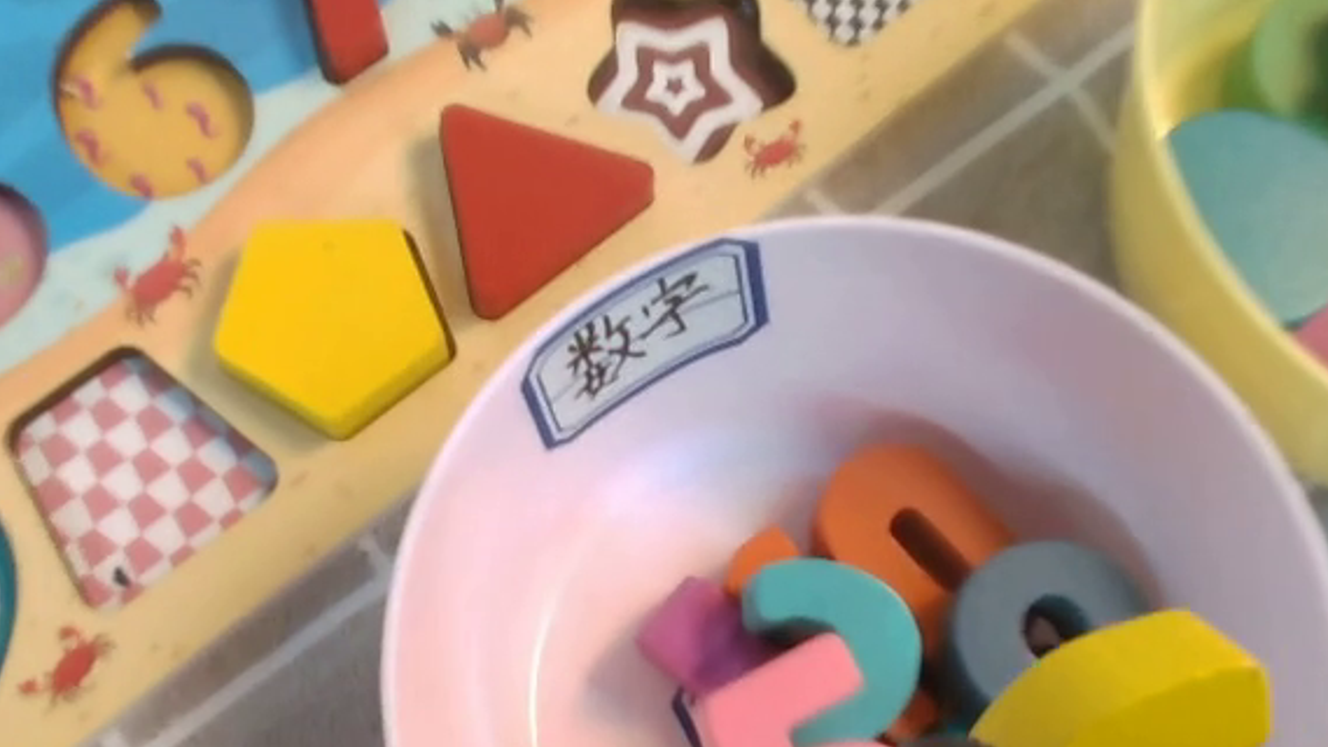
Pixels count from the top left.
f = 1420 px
Query: If one person said the red triangle is left of the yellow pentagon block seen at (332, 320) and another said the yellow pentagon block seen at (332, 320) is left of the red triangle, which claim would be wrong, the second claim or the first claim?
Result: the first claim
Query: Suppose the wrist-camera picture is spun 180 degrees. Of the red triangle or the white label tag seen at (649, 339), which ends up closer to the image's bottom?
Result: the red triangle
Query: If the arm swaps the places of the yellow pentagon block seen at (332, 320) and the red triangle, which way does the red triangle travel in the image, left or right?
Result: left
